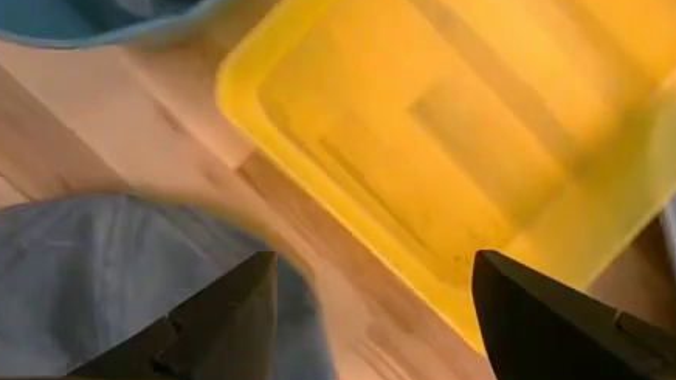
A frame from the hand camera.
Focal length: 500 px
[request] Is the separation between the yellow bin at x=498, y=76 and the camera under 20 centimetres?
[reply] no
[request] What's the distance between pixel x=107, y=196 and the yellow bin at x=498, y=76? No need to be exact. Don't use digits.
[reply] twenty-two centimetres
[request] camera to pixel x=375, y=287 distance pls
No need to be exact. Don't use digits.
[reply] twenty-nine centimetres
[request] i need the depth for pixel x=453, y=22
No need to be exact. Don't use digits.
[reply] twenty-seven centimetres
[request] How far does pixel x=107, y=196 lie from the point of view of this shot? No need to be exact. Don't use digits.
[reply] twenty-five centimetres
